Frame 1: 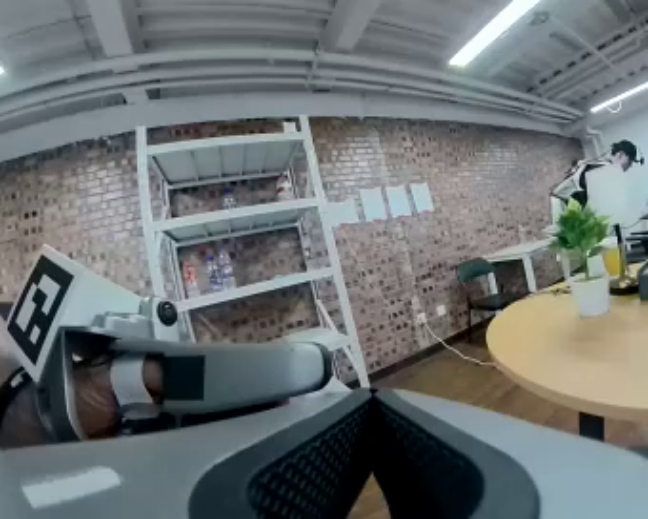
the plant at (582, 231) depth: 1.9 feet
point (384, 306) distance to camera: 8.7 feet
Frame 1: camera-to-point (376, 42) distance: 7.8 feet
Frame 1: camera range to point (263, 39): 7.3 feet
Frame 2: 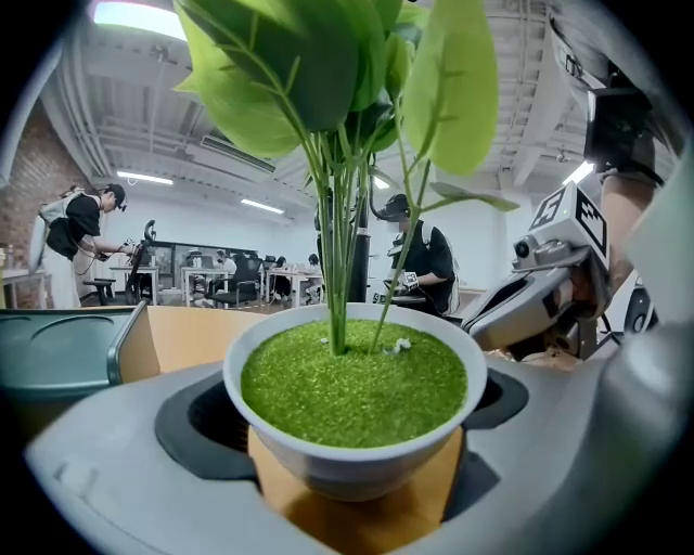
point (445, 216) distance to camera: 10.4 feet
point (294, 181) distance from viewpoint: 12.2 feet
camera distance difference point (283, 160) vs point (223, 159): 2.3 feet
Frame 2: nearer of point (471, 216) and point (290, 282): Point (471, 216)
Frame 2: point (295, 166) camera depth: 9.9 feet
